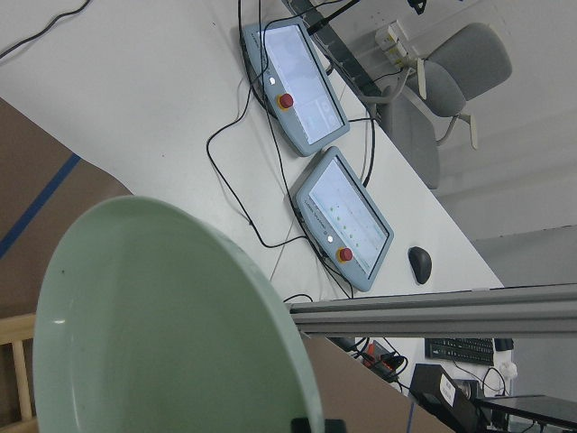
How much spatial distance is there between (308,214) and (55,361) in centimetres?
67.2

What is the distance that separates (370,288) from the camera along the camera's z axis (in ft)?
3.184

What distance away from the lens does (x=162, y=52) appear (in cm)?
73.1

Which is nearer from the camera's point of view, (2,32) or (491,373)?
(2,32)

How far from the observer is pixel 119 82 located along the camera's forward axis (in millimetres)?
664

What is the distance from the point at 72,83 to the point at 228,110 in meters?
0.284

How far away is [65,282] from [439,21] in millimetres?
2362

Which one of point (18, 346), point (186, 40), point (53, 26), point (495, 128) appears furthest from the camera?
point (495, 128)

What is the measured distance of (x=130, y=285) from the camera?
22.7cm

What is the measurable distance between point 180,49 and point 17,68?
0.282 meters

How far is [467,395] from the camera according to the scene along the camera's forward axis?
3.996 ft

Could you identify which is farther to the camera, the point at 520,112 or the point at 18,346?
the point at 520,112

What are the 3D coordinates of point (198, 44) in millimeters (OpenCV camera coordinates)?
(-170, -329, 792)

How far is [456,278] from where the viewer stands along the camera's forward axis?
4.543ft

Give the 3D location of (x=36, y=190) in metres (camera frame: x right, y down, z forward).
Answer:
(-0.274, -0.031, 0.455)

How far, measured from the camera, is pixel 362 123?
1.151 metres

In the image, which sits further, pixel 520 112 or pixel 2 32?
pixel 520 112

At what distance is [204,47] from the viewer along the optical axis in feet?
2.629

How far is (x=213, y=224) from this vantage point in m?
0.740

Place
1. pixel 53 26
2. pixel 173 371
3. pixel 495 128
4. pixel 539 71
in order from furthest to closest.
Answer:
pixel 495 128, pixel 539 71, pixel 53 26, pixel 173 371

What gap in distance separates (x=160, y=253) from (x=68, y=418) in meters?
0.107

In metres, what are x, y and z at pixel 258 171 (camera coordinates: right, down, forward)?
(-0.061, -0.094, 0.839)

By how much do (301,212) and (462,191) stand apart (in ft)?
6.523
